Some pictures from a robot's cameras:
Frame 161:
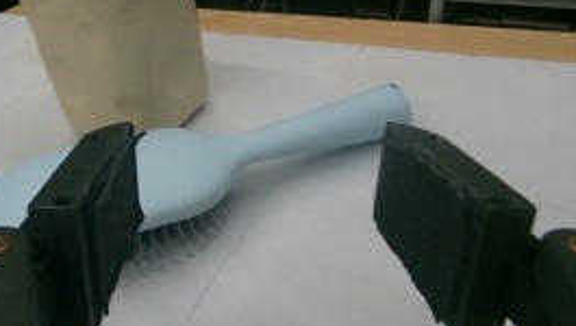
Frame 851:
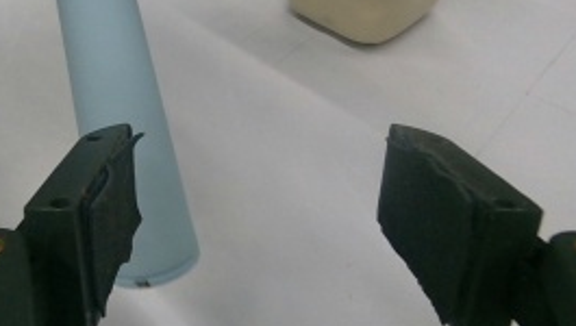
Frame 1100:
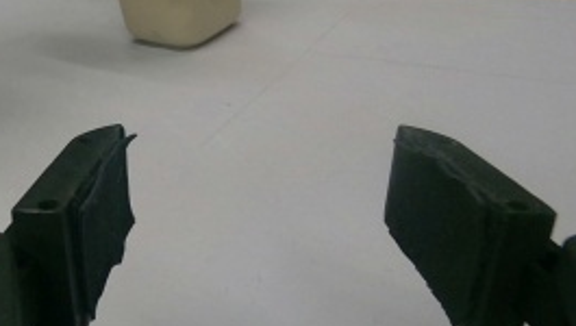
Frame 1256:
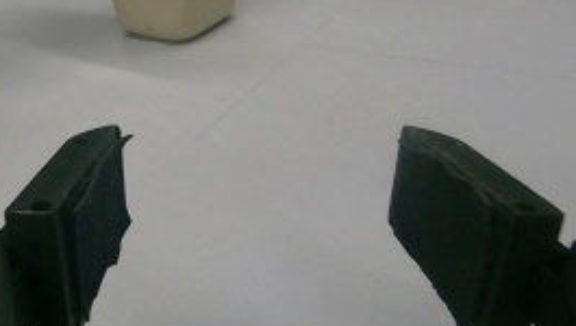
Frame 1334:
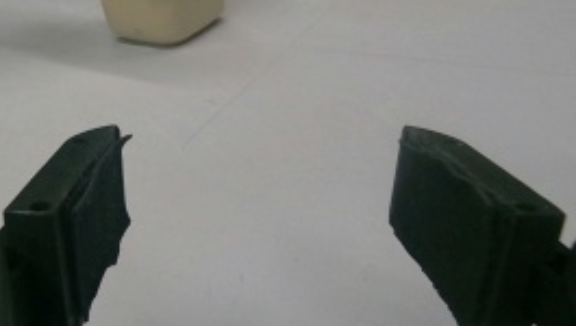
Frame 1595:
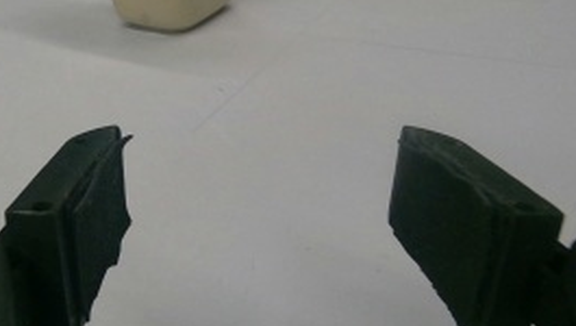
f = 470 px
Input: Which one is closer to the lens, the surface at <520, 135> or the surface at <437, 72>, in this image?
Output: The surface at <520, 135>.
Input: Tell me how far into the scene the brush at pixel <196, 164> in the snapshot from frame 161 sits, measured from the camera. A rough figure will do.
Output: Approx. 21 cm.
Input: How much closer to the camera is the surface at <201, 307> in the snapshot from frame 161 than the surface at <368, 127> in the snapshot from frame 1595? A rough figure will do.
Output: 4 cm.
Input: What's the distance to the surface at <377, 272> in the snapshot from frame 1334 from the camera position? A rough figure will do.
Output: Approx. 18 cm.
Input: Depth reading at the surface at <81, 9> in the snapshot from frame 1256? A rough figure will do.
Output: Approx. 44 cm.
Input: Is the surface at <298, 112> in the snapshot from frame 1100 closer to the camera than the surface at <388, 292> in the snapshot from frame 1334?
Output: No.
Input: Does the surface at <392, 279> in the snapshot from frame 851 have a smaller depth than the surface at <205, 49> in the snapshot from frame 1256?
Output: Yes.
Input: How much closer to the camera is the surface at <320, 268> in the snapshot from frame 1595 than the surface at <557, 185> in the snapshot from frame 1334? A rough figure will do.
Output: 3 cm.
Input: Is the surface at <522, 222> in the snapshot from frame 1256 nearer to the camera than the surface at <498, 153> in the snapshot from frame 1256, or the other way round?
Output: The surface at <522, 222> in the snapshot from frame 1256.
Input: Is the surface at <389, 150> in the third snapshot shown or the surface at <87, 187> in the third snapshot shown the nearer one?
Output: The surface at <87, 187> in the third snapshot shown.
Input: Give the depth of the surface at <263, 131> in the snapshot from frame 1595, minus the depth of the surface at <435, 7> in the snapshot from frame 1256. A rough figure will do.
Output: -14 cm.
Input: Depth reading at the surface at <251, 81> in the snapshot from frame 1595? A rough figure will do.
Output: Approx. 29 cm.
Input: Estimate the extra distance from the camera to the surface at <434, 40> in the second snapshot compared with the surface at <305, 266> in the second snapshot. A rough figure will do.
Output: Approx. 11 cm.
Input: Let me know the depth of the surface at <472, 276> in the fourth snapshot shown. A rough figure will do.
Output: Approx. 8 cm.
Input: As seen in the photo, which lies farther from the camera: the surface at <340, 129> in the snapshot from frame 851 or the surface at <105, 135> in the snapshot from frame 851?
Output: The surface at <340, 129> in the snapshot from frame 851.
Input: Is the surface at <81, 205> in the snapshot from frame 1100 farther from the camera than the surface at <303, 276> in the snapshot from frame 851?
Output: No.
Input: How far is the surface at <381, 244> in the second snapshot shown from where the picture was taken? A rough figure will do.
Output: Approx. 21 cm.
